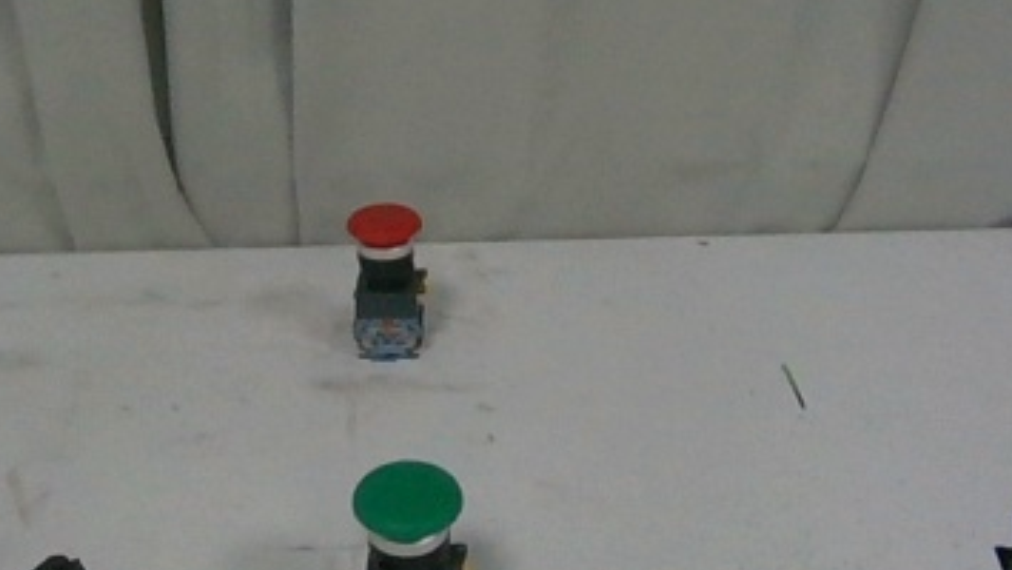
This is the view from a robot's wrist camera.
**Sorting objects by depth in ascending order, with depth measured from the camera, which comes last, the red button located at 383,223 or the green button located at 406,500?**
the red button

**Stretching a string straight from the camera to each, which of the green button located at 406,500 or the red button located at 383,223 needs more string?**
the red button

